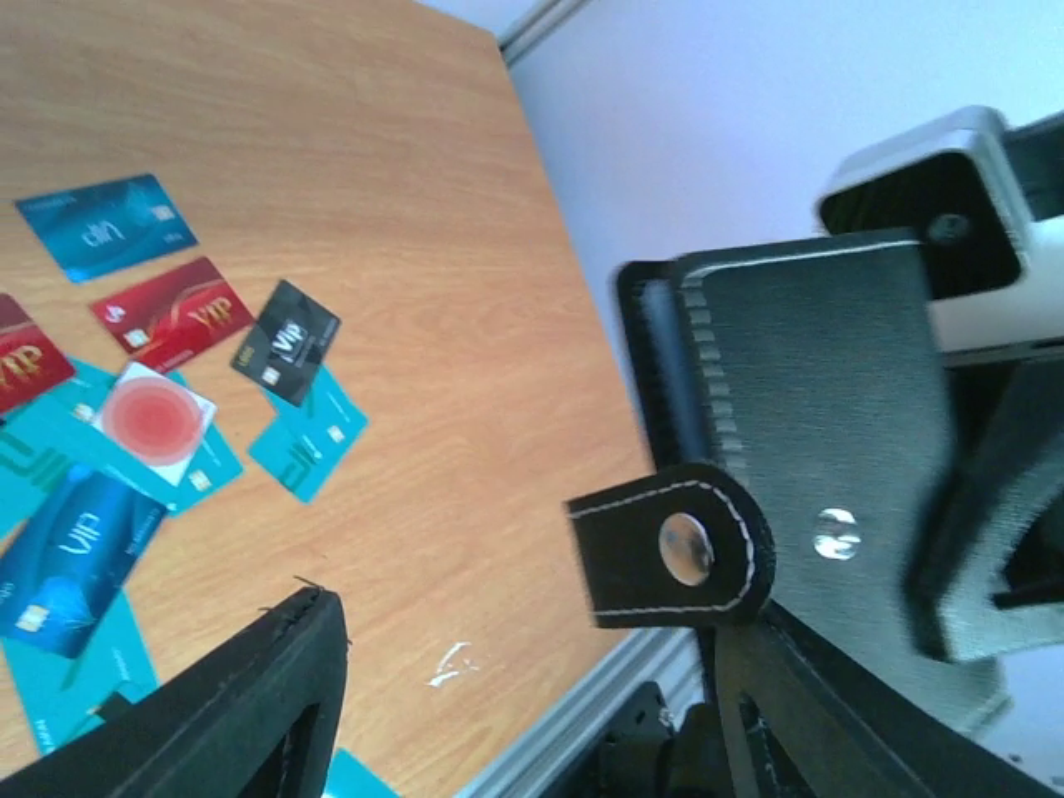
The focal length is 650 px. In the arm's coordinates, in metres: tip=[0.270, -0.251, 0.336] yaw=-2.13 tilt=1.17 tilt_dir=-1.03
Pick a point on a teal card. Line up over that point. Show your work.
Teal card: pixel (72, 697)
Spot straight below the gripper: (6, 705)
Error right in the image ≈ 0.024 m
Error up in the image ≈ 0.005 m
Image right, in the arm's axes = (cos(yaw), sin(yaw)) = (cos(-2.13), sin(-2.13)) = (-0.531, -0.848)
Image up, in the arm's axes = (-sin(yaw), cos(yaw)) = (0.848, -0.531)
Move = error right · image right + error up · image up = 0.024 · (-0.531, -0.848) + 0.005 · (0.848, -0.531) = (-0.009, -0.023) m
Goal = tip + move = (0.270, -0.251) + (-0.009, -0.023) = (0.261, -0.274) m
Length of the move = √((-0.009)² + (-0.023)²) = 0.025 m
Lined up before moving (within 0.02 m)? 0.025 ≥ 0.02, so no
